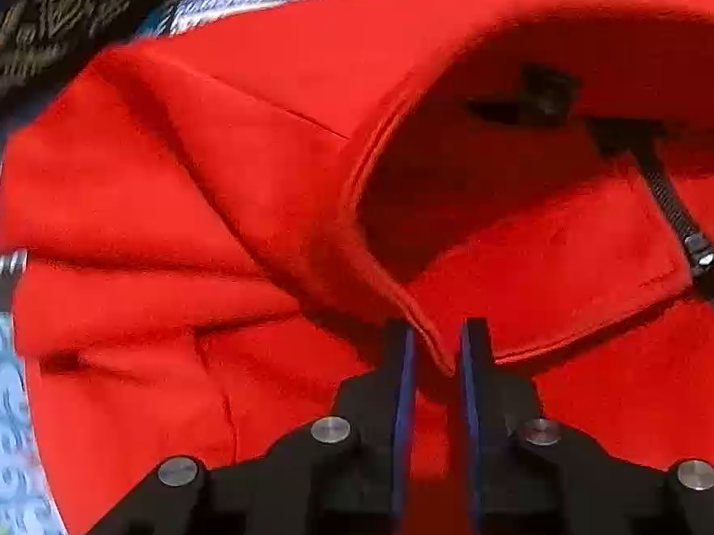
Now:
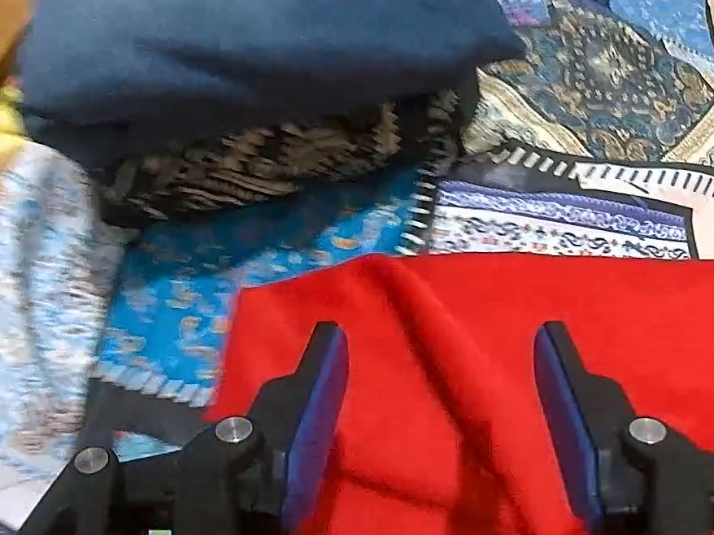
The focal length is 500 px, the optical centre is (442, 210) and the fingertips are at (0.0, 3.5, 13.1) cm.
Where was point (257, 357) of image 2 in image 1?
[22, 190]
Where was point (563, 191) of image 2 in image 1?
out of view
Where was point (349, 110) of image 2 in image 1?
out of view
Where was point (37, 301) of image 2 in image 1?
out of view
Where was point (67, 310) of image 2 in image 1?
out of view
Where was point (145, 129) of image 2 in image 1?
out of view
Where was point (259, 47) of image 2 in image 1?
out of view
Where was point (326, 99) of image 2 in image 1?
out of view
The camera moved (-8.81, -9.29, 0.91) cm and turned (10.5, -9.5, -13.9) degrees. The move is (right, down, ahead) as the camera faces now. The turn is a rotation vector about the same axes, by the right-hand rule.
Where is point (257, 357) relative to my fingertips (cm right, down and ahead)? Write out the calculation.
Match in image 1: (22, 190)
Lens distortion: too large to triangulate
Depth by eye ≈ 21.6 cm
Right of the camera ≈ -8.7 cm
Down from the camera ≈ 6.9 cm
Offset = (right, down, depth) − fingertips = (-8.7, 6.9, 21.6) − (0.0, 3.5, 13.1) = (-8.7, 3.4, 8.5) cm
If I closed now, would that point be between the fingertips? no
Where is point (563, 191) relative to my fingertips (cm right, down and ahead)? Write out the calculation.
Match in image 1: out of view, so can't triangulate
Depth by eye ≈ 29.9 cm
Right of the camera = (x − centre x) × depth / focal length = (563 − 442) × 29.9 / 500 = 7.2 cm
Down from the camera = (y − centre y) × depth / focal length = (191 − 210) × 29.9 / 500 = -1.1 cm
Offset = (right, down, depth) − fingertips = (7.2, -1.1, 29.9) − (0.0, 3.5, 13.1) = (7.2, -4.6, 16.8) cm
If I closed now, would that point be between the fingertips? no
